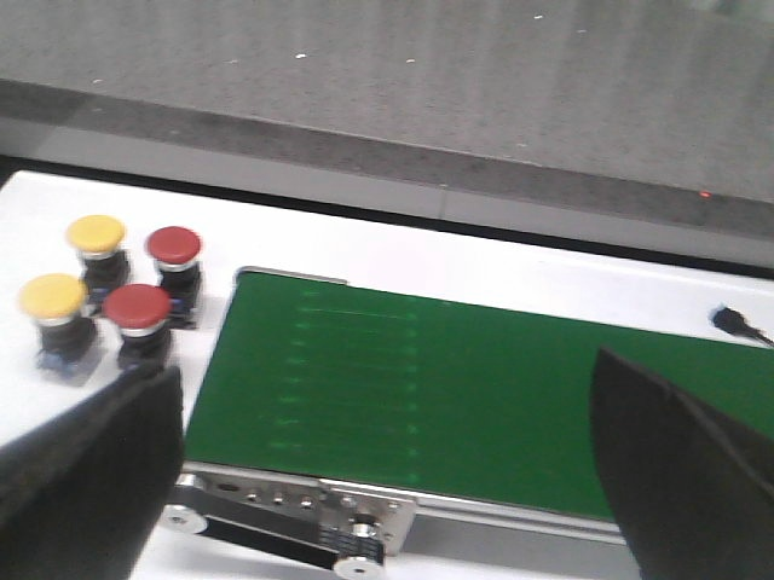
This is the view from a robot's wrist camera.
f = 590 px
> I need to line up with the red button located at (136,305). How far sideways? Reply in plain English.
The side-to-side move that centers the gripper on the red button located at (136,305) is 15.6 cm left.
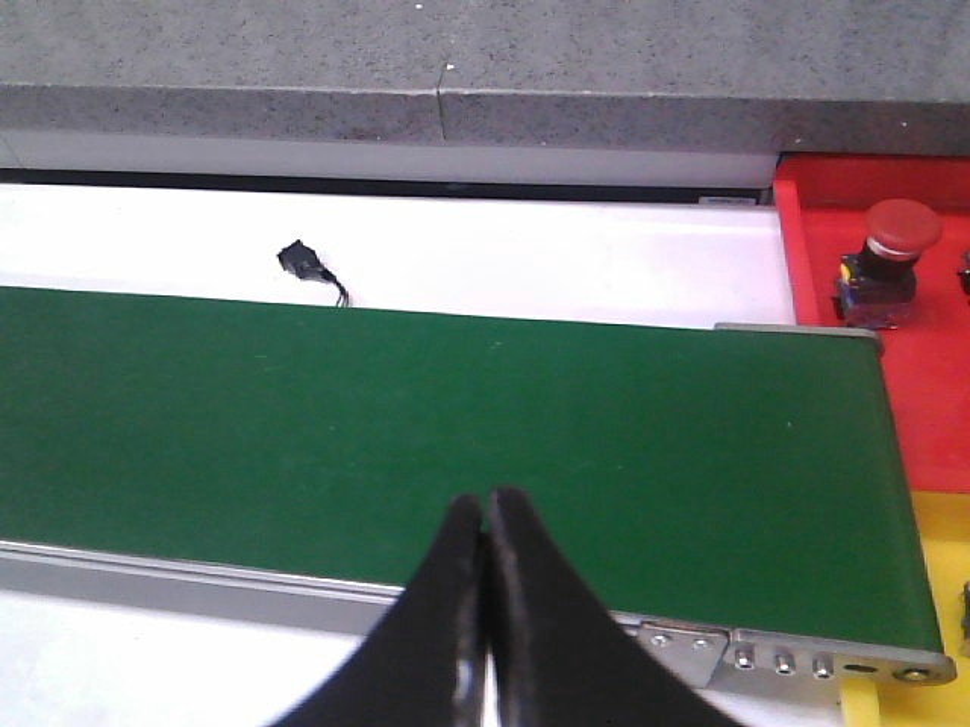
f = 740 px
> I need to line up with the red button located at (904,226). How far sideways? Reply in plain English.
The side-to-side move that centers the gripper on the red button located at (904,226) is 21.8 cm right.
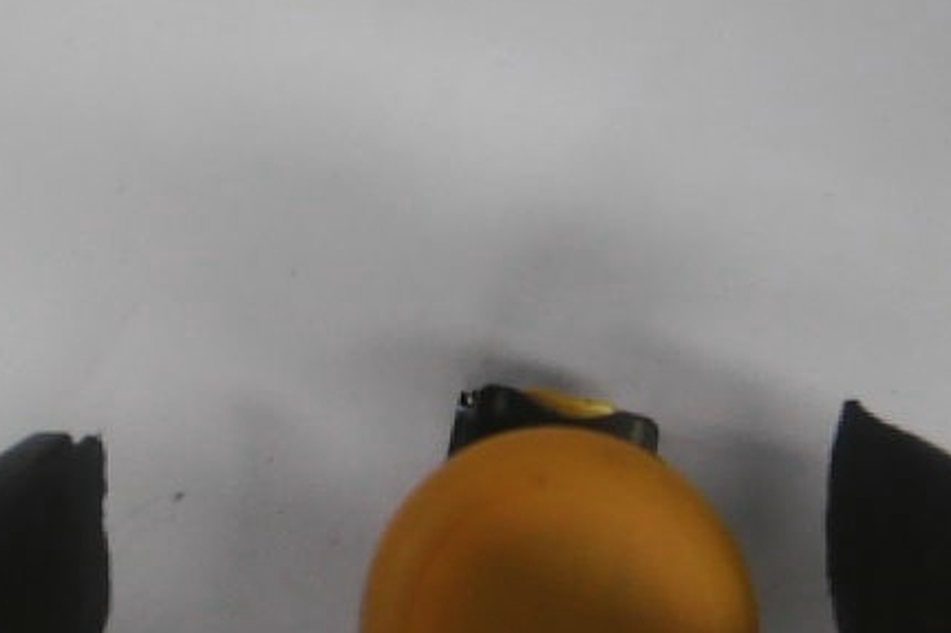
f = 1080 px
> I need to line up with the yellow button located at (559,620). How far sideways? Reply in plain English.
The side-to-side move that centers the gripper on the yellow button located at (559,620) is 0.9 cm right.
